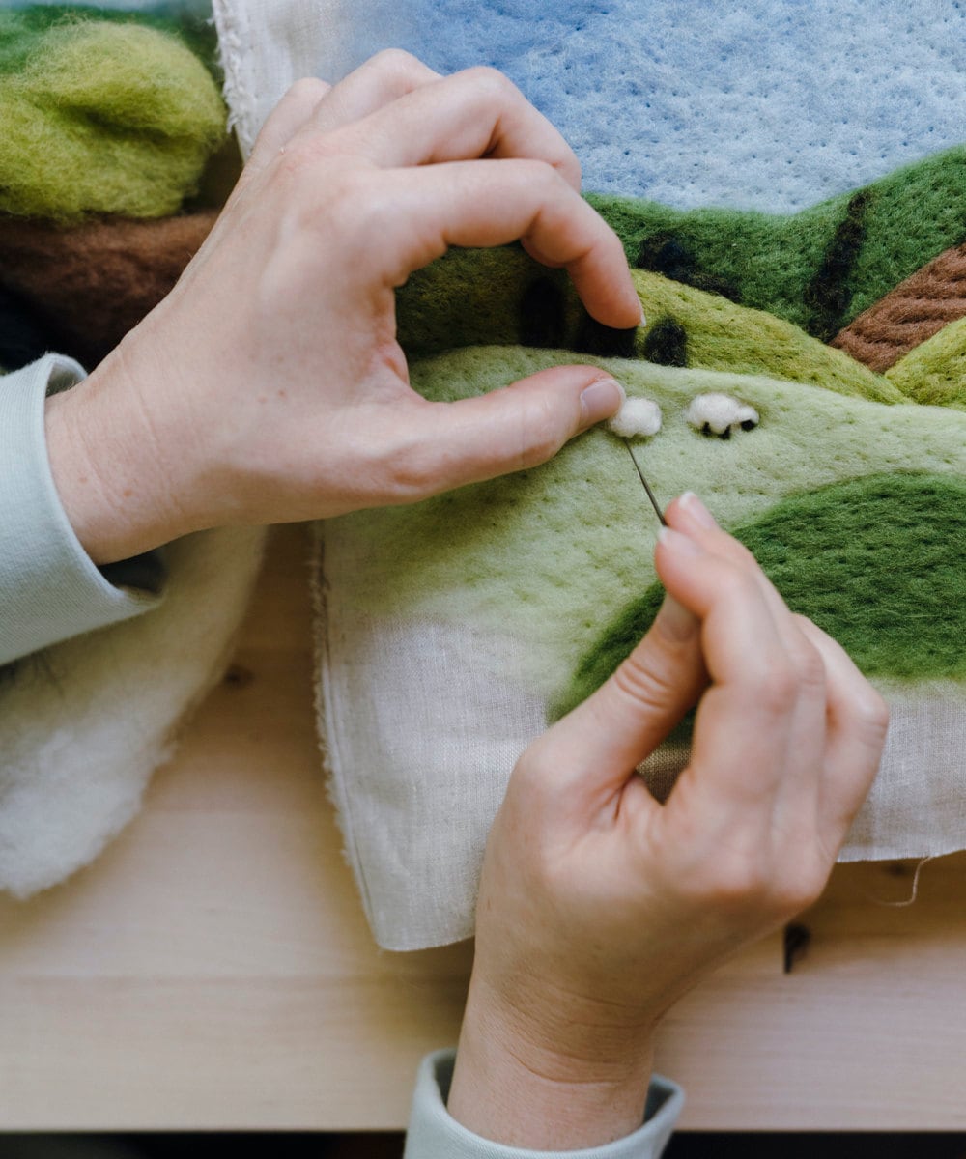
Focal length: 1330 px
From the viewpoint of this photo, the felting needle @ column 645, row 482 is 30.2 cm away.
